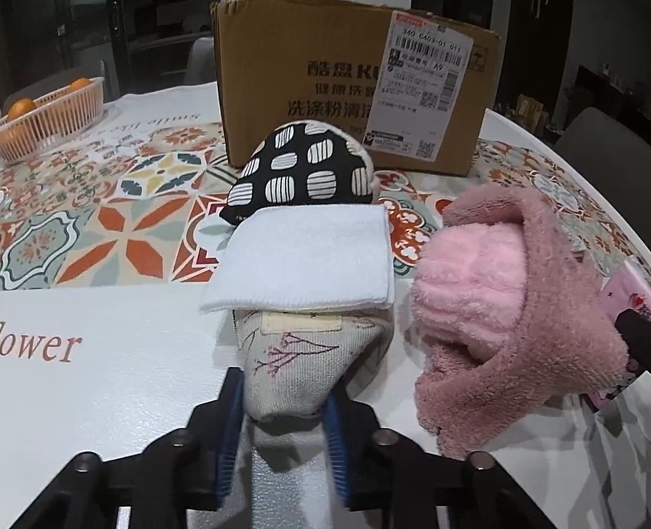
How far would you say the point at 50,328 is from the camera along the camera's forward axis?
13.4cm

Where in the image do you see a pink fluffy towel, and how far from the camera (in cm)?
[498,316], 10.5 cm

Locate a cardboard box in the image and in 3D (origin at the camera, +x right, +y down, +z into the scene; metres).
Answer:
(339, 92), at (0.014, -0.135, 0.231)

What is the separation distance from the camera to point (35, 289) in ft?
0.50

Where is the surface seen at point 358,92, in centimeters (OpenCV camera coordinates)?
(3.0, -13.6, 23.2)

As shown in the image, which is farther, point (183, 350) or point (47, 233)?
point (47, 233)

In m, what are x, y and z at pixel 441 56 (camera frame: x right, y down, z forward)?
(0.098, -0.168, 0.212)

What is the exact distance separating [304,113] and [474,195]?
0.16m

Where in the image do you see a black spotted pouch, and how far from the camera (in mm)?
[301, 176], 184 mm

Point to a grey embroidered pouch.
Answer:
(301,364)

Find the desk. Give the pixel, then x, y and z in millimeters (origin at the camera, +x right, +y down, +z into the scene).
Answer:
(20, 411), at (-150, 70, 95)

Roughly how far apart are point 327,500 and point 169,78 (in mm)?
3560

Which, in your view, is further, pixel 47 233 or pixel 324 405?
pixel 47 233

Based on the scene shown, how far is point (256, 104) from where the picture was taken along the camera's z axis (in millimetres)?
229

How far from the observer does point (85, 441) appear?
0.10 metres

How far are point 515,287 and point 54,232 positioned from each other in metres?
0.30

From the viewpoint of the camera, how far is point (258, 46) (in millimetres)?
196

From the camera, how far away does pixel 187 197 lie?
23.5 cm

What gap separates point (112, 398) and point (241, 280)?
0.08 m

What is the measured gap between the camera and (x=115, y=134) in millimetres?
362

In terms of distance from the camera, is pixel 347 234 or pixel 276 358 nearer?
pixel 276 358

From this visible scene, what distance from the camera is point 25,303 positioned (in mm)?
143

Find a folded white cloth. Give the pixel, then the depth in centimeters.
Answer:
(301, 263), 12.4 centimeters
